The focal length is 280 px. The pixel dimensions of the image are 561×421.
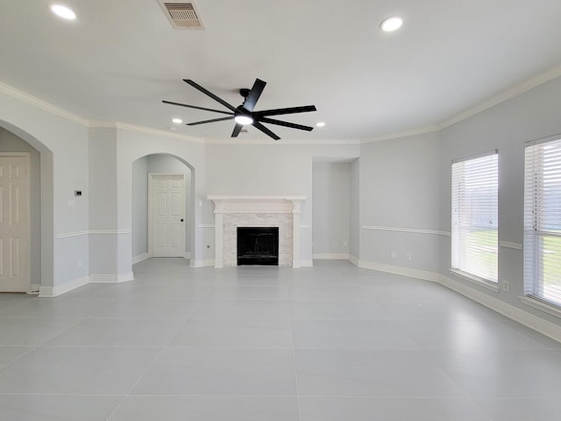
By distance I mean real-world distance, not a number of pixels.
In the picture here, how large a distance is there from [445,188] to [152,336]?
16.2 feet

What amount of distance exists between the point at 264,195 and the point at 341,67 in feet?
12.2

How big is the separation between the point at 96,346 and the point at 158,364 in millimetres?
806

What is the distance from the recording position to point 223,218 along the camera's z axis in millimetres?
6393

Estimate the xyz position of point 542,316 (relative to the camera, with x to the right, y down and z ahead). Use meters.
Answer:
(2.89, 1.17, 2.98)

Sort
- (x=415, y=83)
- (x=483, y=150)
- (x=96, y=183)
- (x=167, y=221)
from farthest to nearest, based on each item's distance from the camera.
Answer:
(x=167, y=221) > (x=96, y=183) > (x=483, y=150) > (x=415, y=83)

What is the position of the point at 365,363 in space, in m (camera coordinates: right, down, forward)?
(0.75, 1.33, 2.40)

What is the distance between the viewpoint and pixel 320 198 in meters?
7.13

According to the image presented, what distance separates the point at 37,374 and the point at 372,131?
5711mm

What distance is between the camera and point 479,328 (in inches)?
122

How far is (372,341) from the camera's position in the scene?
2.79 metres

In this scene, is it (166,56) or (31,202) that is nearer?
(166,56)

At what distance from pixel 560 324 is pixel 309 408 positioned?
2.84 m

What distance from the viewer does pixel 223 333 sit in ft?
9.74

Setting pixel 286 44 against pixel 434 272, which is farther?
pixel 434 272

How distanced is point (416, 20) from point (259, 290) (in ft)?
12.8

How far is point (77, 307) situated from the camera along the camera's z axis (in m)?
3.81

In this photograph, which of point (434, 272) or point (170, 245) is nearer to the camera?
point (434, 272)

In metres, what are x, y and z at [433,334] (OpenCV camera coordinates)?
(1.65, 1.34, 2.94)

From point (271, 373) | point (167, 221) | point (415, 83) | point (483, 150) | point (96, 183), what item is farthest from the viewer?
point (167, 221)

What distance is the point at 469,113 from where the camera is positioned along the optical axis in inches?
164

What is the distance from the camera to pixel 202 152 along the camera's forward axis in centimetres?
631

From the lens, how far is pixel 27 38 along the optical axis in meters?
2.51
